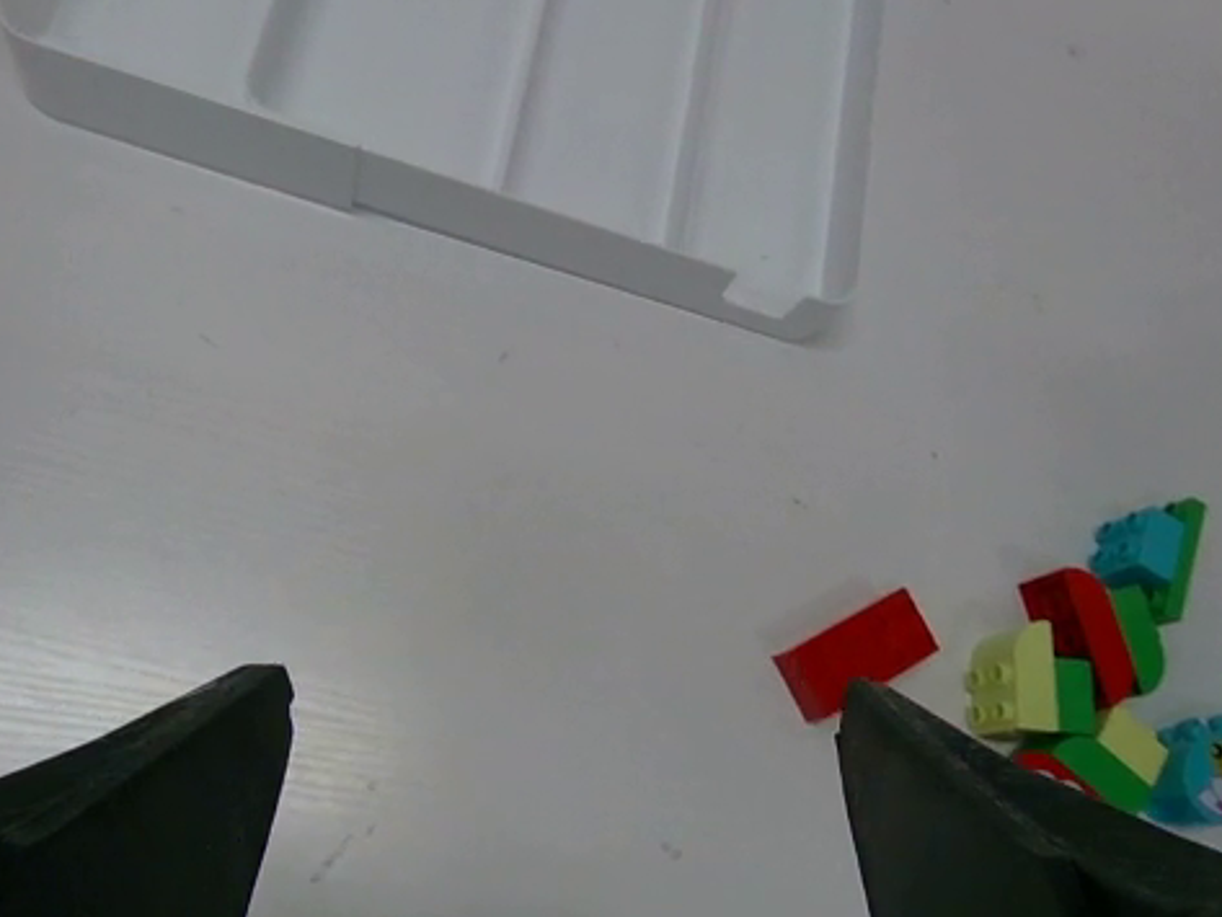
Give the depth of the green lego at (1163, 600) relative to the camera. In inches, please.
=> 17.9 inches, roughly.
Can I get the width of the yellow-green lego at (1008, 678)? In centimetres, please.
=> Something like 3.7 centimetres.
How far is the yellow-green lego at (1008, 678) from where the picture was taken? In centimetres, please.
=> Estimated at 42.4 centimetres.
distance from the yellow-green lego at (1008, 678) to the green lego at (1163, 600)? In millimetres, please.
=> Close to 94 millimetres.
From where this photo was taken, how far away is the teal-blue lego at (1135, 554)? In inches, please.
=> The depth is 18.0 inches.
